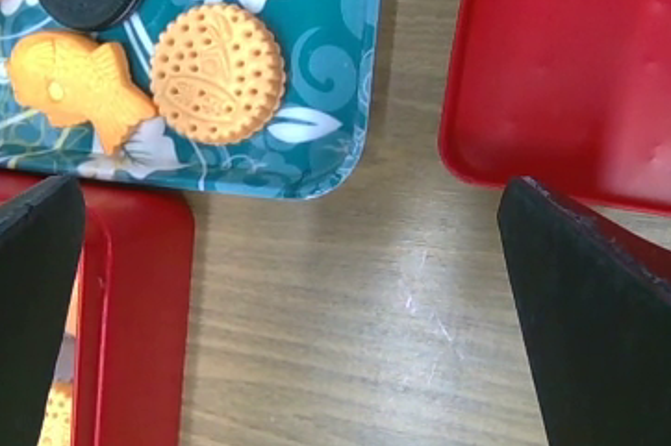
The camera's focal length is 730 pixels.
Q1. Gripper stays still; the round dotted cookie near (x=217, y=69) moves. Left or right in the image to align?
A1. right

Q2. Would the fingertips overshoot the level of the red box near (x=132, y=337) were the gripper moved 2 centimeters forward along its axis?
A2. no

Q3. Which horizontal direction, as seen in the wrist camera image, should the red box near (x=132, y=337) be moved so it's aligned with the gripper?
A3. right

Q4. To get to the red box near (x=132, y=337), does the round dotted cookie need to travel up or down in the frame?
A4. down

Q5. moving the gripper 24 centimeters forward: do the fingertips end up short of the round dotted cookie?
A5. no

